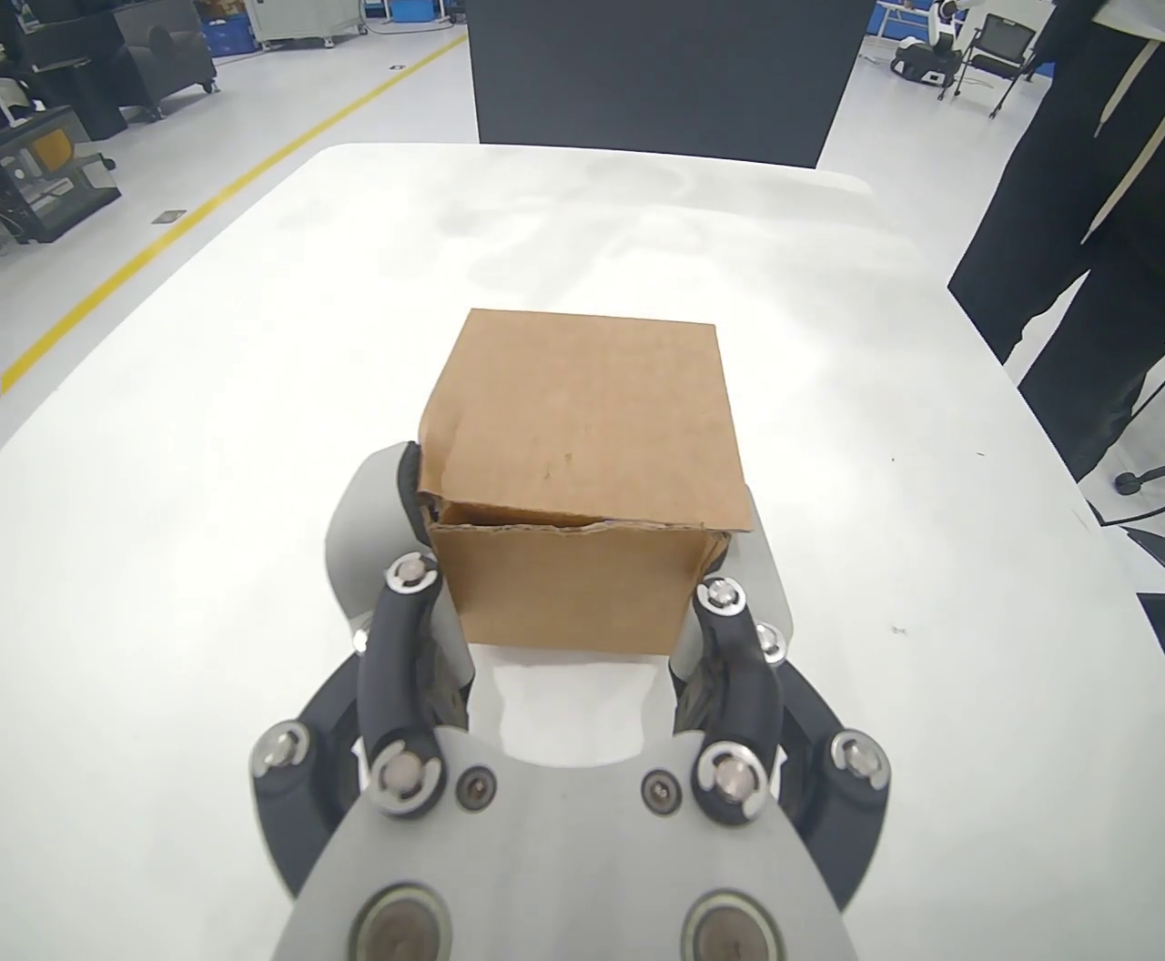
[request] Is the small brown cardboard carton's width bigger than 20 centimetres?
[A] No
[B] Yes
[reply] [A]
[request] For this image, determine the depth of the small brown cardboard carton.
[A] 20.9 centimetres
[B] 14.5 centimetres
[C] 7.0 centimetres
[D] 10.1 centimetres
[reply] [D]
